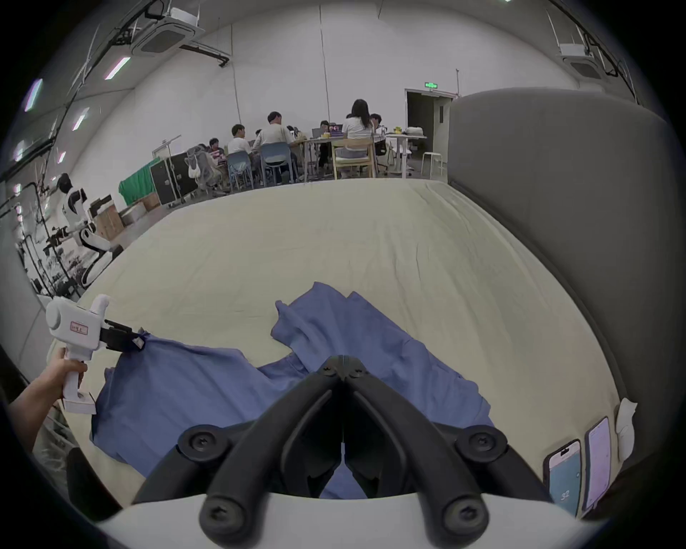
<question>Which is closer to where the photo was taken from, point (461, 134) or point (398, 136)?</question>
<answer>Point (461, 134).</answer>
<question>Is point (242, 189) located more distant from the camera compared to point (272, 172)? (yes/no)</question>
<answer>Yes.</answer>
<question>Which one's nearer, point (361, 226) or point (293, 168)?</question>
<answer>Point (361, 226).</answer>
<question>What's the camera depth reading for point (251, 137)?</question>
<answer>4.66 meters.</answer>
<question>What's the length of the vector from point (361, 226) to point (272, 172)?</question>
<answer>3.16 meters.</answer>
